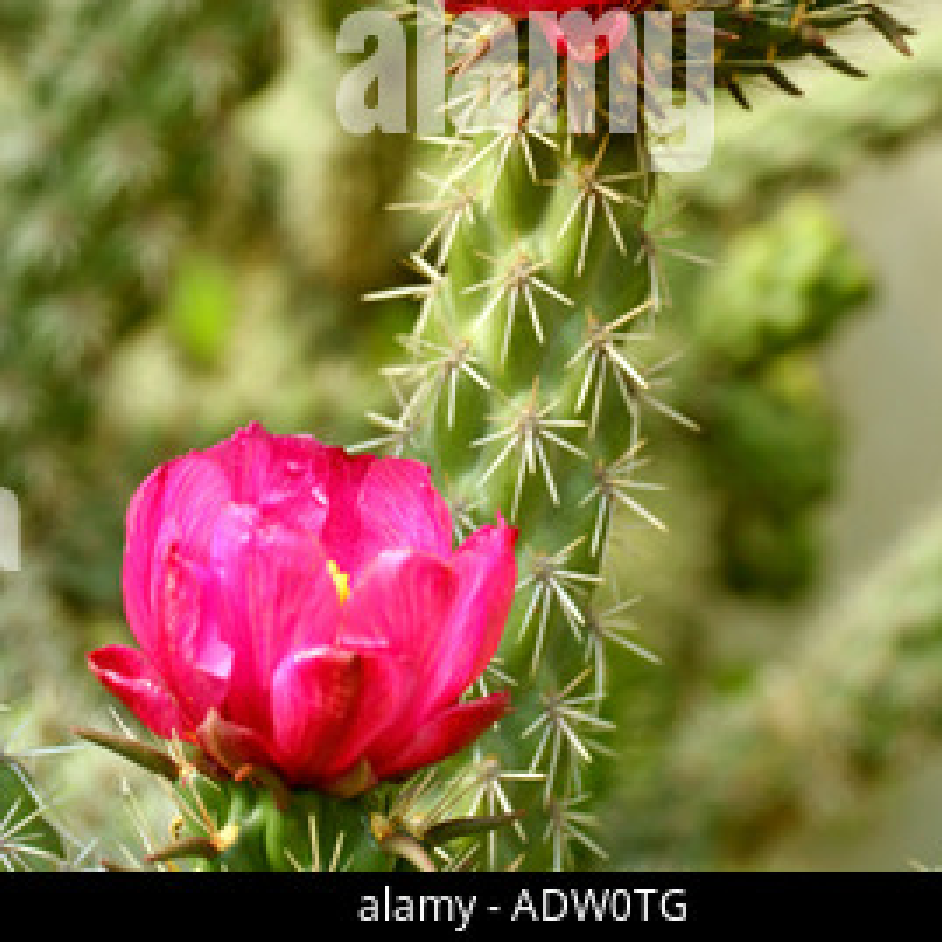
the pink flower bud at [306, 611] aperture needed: 49 mm
